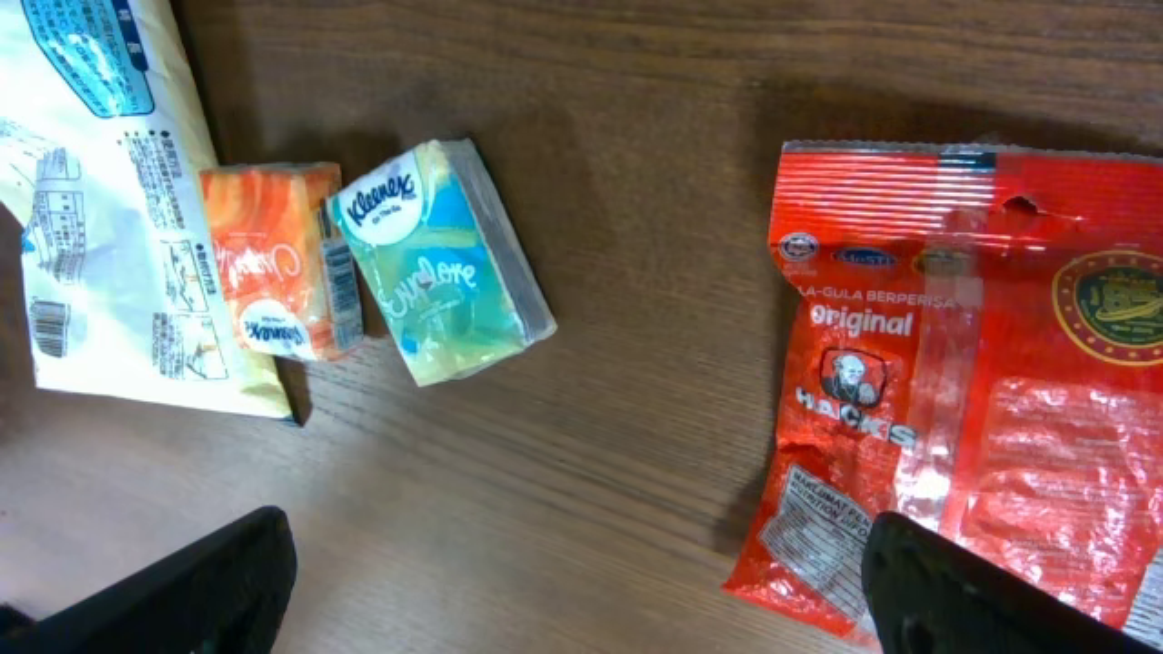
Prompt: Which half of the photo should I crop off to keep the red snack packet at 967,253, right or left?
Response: Left

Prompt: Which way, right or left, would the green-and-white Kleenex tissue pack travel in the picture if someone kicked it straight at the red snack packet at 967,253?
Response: Right

